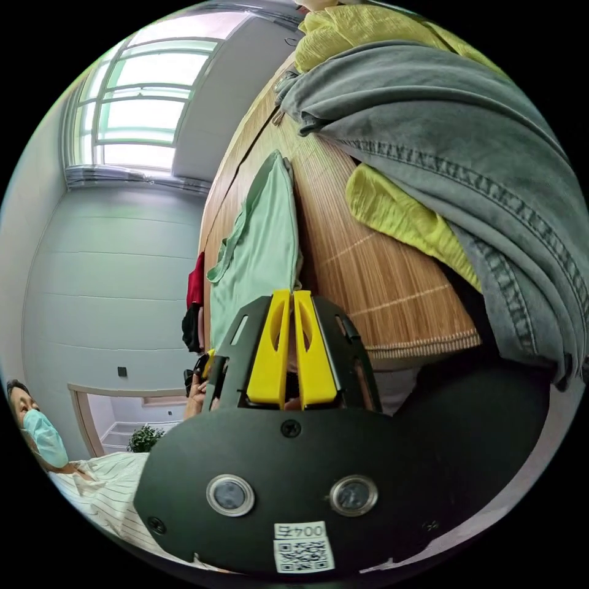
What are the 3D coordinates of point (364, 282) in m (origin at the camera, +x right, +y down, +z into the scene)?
(0.074, -0.016, 0.178)

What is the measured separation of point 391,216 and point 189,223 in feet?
9.86

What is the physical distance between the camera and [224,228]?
717 mm

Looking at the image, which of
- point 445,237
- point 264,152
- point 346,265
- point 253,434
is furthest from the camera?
point 264,152

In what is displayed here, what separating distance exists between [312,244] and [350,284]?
96 mm

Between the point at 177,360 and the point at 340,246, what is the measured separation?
7.501 ft

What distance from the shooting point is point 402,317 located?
0.14m

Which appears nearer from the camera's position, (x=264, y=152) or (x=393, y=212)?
(x=393, y=212)

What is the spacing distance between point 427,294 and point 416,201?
80mm

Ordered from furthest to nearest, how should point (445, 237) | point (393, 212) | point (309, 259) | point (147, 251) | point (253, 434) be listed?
point (147, 251)
point (309, 259)
point (393, 212)
point (445, 237)
point (253, 434)

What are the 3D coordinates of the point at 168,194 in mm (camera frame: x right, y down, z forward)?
(-2202, -1760, 2119)

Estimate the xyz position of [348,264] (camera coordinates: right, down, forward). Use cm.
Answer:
(6.2, -4.0, 19.6)

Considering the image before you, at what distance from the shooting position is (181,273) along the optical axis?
2.03m

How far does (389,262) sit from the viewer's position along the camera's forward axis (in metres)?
0.15

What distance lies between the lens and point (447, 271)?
106mm

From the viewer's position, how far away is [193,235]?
7.450 feet

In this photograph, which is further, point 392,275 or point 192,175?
point 192,175

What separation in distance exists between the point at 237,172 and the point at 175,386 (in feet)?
7.35

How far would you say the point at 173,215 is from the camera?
2.13m

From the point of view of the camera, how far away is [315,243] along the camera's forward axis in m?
0.25

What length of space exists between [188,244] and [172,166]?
1.28 m

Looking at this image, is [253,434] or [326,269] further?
[326,269]

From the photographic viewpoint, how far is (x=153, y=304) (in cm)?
169.1
